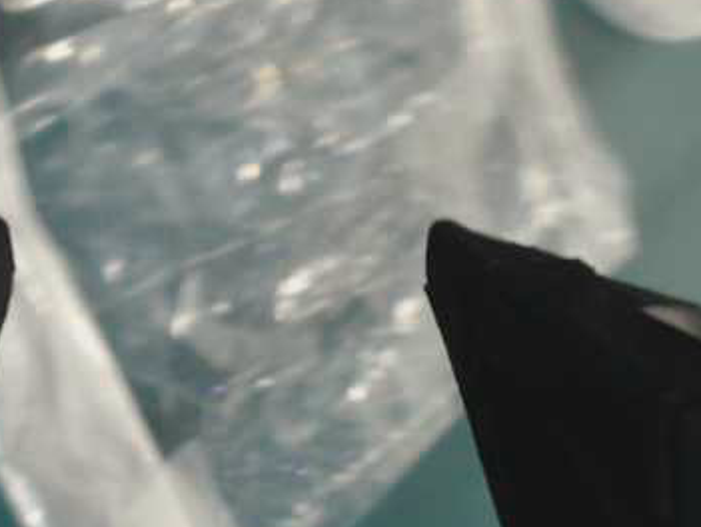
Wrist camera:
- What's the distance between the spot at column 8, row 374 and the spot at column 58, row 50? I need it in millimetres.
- 65 millimetres
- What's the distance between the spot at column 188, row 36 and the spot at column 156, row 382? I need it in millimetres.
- 75 millimetres
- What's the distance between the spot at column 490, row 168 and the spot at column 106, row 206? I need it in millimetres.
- 125 millimetres
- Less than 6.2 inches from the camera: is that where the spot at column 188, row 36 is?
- No
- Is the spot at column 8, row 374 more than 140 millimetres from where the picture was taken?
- Yes
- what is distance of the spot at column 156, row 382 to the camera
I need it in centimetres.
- 27.2 centimetres
